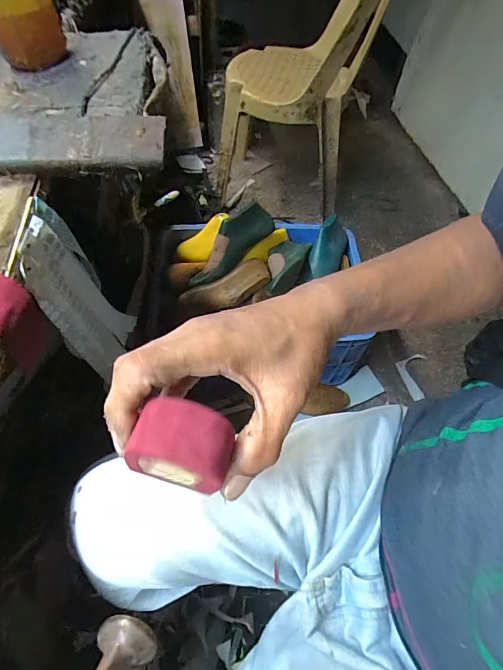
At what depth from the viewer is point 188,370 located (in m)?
0.20

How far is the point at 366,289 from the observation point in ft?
0.87

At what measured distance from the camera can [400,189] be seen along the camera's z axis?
63.33 inches

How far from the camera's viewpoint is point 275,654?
35.7cm

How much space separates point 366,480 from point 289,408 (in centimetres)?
16.8

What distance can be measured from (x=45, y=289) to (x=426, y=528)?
374 mm

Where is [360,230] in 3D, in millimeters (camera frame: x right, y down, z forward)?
(429, -412, 1477)

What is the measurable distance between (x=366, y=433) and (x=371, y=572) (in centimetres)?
11.7

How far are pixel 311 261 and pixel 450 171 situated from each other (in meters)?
1.18

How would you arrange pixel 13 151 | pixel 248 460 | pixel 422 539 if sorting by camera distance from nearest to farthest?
pixel 248 460
pixel 422 539
pixel 13 151

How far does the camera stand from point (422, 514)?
0.925ft

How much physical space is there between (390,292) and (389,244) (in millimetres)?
1355

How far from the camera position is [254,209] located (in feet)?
3.12

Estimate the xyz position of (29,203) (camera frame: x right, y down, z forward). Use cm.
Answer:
(-20.1, -11.8, 33.8)

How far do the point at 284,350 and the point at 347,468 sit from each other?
0.17 metres

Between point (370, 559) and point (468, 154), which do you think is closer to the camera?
point (370, 559)

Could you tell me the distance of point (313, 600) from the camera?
0.32 metres

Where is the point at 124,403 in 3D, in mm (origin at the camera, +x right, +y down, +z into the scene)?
(-66, 36, 195)

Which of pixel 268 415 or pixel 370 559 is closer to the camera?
pixel 268 415

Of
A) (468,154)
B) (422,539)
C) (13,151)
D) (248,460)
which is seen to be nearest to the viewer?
(248,460)

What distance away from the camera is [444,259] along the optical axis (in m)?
0.30

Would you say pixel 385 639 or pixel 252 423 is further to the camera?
pixel 385 639

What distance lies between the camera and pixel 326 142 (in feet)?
3.99
